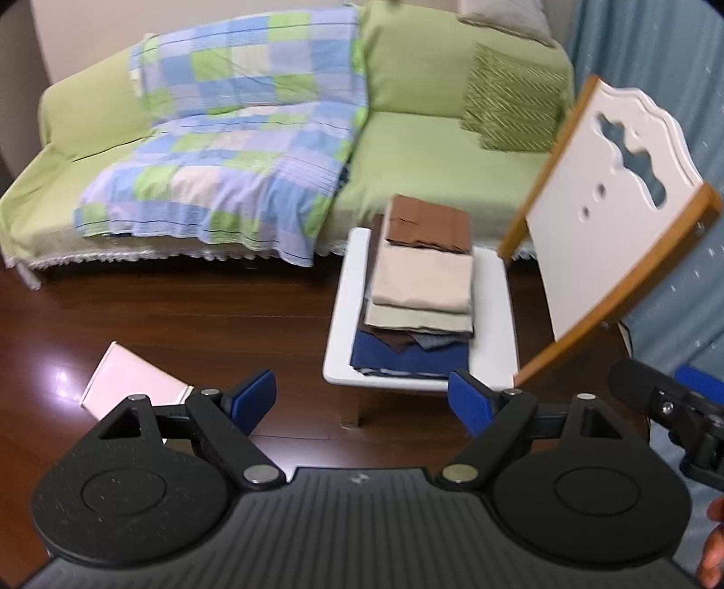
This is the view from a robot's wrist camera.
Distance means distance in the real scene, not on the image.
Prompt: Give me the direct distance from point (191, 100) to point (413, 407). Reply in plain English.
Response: ~154.5 cm

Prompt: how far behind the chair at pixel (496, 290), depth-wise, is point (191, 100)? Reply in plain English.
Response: 43.5 cm more distance.

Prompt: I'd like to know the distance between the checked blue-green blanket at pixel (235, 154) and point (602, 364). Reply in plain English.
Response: I get 157.1 cm.

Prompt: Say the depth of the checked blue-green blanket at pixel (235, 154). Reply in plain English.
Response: 98.5 cm, roughly.

